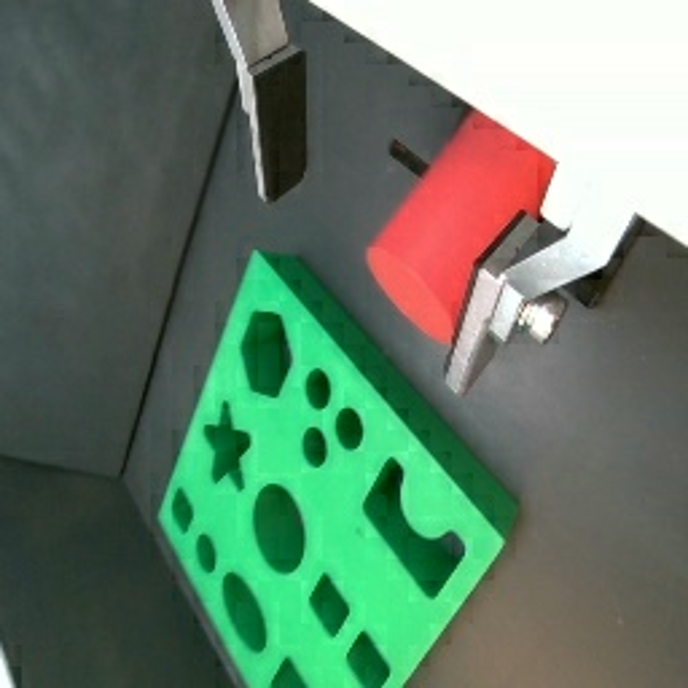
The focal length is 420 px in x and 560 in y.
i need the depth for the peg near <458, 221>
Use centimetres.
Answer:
18.3
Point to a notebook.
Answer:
no notebook visible
